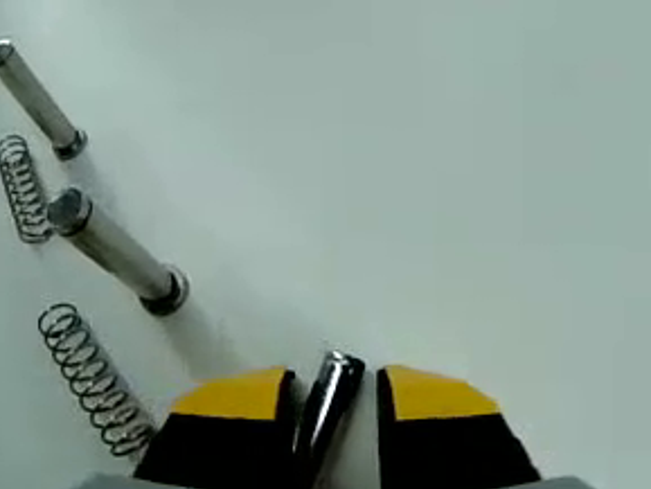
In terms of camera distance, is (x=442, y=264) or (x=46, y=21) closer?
(x=442, y=264)

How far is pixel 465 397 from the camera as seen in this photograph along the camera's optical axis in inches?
3.73

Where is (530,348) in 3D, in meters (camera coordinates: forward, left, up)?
(0.129, -0.059, -0.033)

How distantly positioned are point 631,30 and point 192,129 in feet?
0.669

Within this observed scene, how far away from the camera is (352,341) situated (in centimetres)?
13.7

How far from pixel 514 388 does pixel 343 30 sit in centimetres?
15.6

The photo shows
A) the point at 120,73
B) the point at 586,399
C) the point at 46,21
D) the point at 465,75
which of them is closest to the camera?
the point at 586,399

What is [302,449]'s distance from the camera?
4.66 inches

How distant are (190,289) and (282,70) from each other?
0.312ft

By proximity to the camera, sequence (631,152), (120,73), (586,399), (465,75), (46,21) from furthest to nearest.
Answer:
(46,21), (120,73), (465,75), (631,152), (586,399)

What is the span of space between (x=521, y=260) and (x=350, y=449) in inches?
2.99

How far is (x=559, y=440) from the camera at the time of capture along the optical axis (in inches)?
4.58

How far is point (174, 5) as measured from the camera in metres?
0.212

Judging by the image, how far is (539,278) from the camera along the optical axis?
13.7 centimetres

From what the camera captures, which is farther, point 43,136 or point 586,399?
point 43,136

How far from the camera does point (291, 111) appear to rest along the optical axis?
0.174 m

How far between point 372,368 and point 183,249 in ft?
0.238

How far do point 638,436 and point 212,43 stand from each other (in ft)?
0.733

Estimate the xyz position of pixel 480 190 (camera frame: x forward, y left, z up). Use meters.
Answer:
(0.151, -0.051, 0.017)

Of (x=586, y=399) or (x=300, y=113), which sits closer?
(x=586, y=399)

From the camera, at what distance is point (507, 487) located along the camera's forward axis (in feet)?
0.209

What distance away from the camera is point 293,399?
13.1 cm

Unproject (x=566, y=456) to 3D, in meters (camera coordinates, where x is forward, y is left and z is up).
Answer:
(0.114, -0.066, -0.064)
